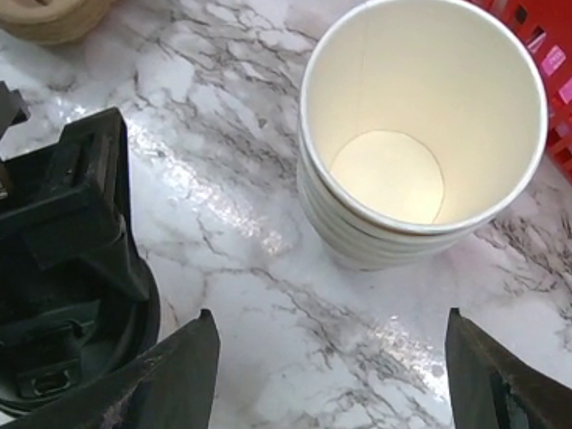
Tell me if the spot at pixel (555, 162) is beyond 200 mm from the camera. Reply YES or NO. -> YES
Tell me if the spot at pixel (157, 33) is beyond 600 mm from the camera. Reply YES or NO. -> NO
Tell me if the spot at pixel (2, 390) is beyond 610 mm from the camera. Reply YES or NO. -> NO
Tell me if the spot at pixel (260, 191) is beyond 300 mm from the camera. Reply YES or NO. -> YES
